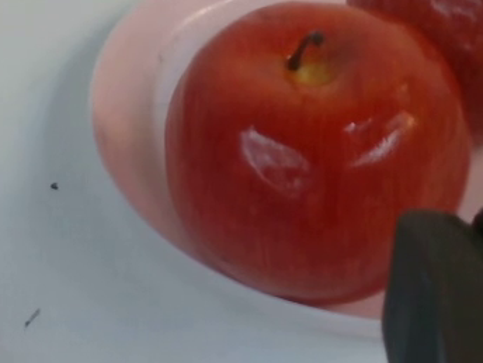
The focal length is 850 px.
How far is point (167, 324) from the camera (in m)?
0.25
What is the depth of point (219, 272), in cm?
23.9
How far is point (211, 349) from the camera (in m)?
0.24
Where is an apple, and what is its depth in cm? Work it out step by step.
Pixel: (316, 117)
Opposite edges: (169, 109), (462, 193)
Span in pixels = √((462 - 169)² + (193 - 109)²) = 305 px
Physical span ≈ 7.7 cm
Distance from the camera = focal length · physical span / span in pixels = 850 · 7.7 / 305 = 21.5 cm
